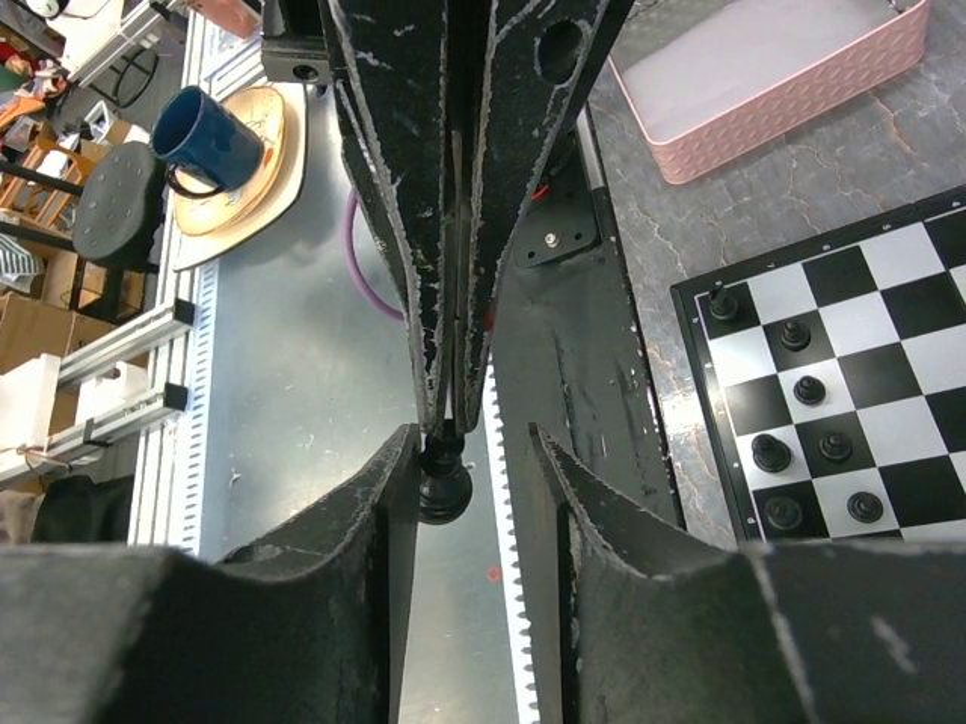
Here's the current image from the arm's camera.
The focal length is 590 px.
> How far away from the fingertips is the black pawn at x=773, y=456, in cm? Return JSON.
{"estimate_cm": 24.0}
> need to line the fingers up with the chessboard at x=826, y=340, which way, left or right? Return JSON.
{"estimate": "right"}
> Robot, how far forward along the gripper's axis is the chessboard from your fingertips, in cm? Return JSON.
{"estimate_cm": 14.0}
